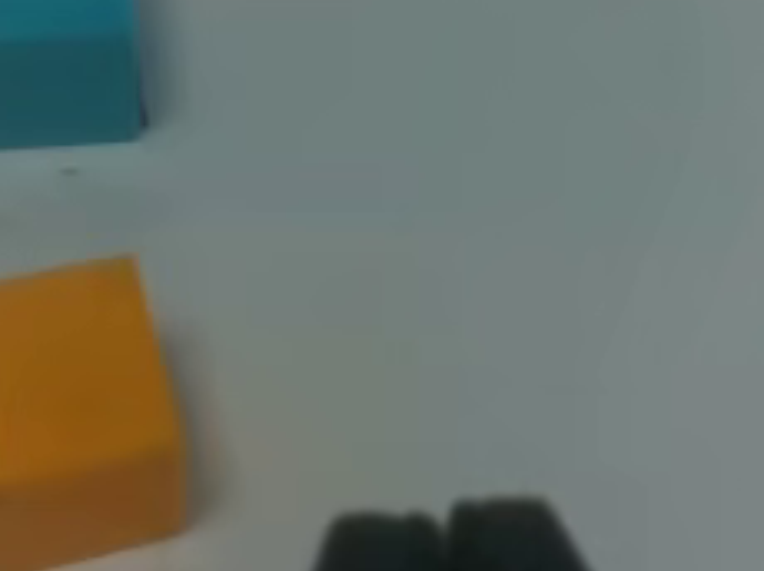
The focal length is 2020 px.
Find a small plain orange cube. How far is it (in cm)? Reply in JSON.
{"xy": [61, 429], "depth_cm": 35.3}
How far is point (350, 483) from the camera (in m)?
0.40
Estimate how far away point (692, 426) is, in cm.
41.2
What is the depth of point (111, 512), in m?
0.37
